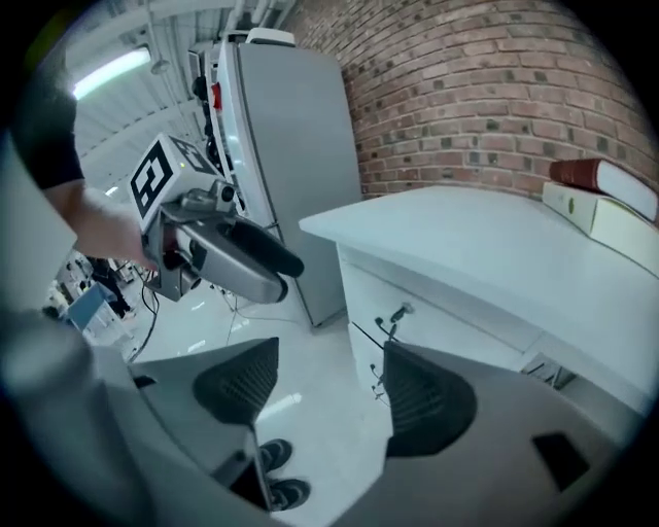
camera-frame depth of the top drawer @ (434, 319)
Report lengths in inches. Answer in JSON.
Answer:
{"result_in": 6.7}
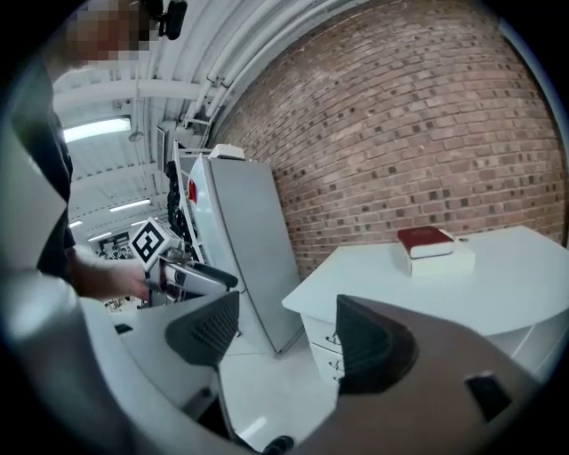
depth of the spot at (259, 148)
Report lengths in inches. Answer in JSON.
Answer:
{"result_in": 44.4}
